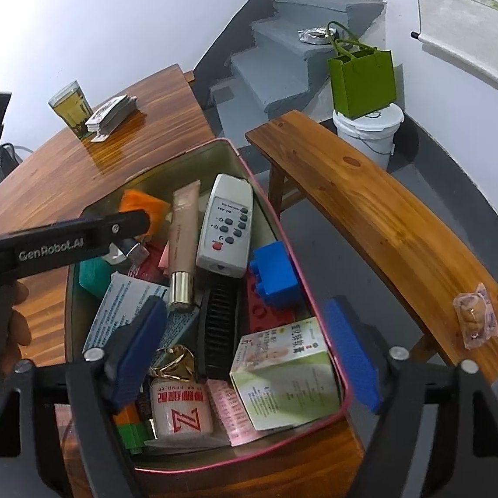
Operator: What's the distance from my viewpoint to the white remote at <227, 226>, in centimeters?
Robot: 20.8 centimeters
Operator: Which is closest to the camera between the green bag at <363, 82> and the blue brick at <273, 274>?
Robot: The blue brick
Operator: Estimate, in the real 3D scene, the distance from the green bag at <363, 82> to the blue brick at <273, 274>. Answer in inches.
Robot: 40.8 inches
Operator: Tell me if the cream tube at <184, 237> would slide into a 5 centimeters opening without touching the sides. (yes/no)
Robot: Yes
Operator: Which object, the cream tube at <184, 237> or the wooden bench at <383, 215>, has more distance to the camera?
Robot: The wooden bench
